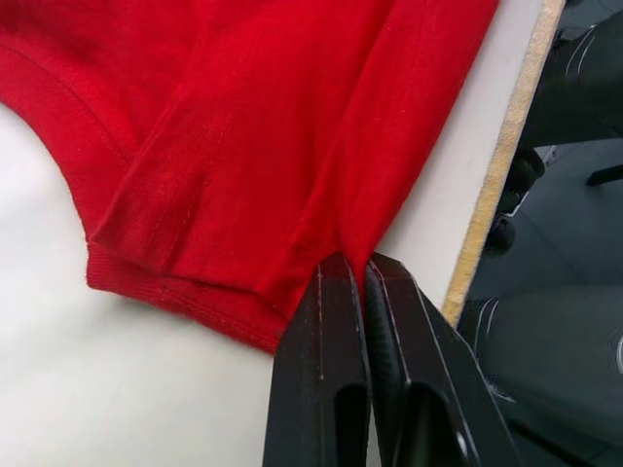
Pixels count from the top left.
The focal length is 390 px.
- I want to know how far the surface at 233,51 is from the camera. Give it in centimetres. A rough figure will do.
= 12
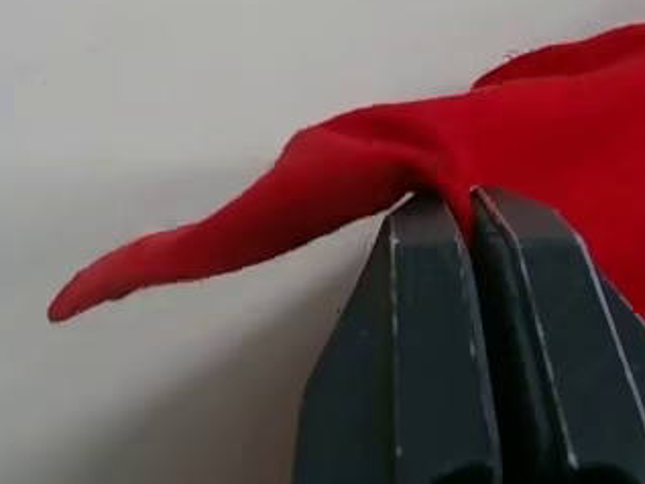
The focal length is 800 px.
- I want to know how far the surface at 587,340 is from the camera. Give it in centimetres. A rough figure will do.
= 6
